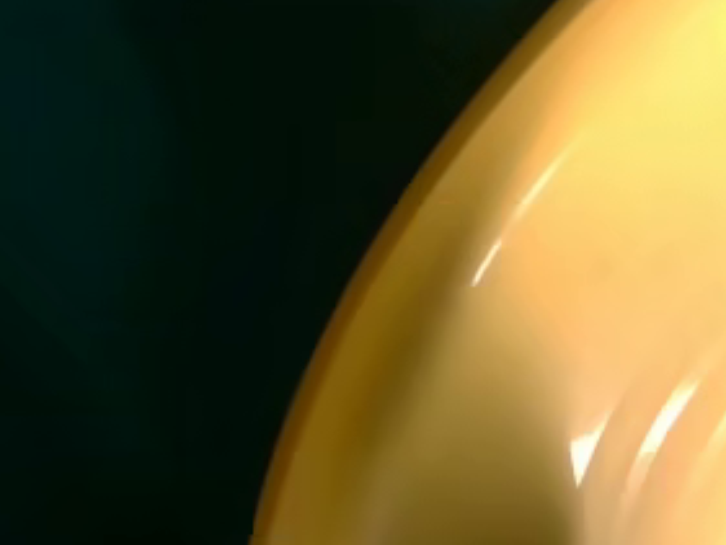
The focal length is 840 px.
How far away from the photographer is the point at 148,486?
8.9 centimetres

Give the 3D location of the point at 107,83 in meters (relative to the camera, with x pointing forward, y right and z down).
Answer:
(0.076, -0.022, -0.016)

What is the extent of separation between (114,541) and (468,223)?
0.169 feet

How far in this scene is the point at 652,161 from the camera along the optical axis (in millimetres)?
78

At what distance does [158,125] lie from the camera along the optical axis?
7.8cm

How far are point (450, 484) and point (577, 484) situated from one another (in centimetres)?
1.5

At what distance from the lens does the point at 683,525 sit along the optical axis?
0.092m

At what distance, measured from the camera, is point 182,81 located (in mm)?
77

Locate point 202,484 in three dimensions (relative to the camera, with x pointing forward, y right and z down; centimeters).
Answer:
(8.9, -1.7, 2.3)

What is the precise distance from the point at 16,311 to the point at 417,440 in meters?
0.040

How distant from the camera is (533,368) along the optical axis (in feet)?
0.272

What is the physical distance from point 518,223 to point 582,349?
0.053 feet

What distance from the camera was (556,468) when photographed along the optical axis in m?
0.086

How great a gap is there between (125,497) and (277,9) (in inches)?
2.04

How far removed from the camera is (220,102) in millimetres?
77

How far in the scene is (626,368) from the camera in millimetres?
85

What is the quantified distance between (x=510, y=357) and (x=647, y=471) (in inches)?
0.89

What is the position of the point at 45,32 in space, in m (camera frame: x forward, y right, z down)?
(0.075, -0.027, -0.020)
